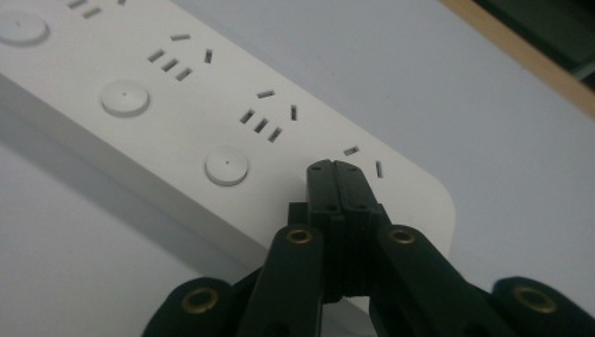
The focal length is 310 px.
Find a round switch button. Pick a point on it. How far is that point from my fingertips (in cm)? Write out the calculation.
Where the fingertips would meet: pixel (321, 186), depth ~ 11.2 cm
Round switch button: pixel (226, 164), depth ~ 10.5 cm
Forward = object depth - fingertip depth = 10.5 - 11.2 = -0.7 cm
Right of the fingertips ~ -3.3 cm
Down from the fingertips ~ -0.8 cm
Distance = sqrt(forward**2 + right**2 + down**2) = sqrt((-0.7)**2 + (-3.3)**2 + (-0.8)**2) = 3.5 cm
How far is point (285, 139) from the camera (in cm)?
11.9
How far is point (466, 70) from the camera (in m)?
0.240
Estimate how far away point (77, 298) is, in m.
0.102
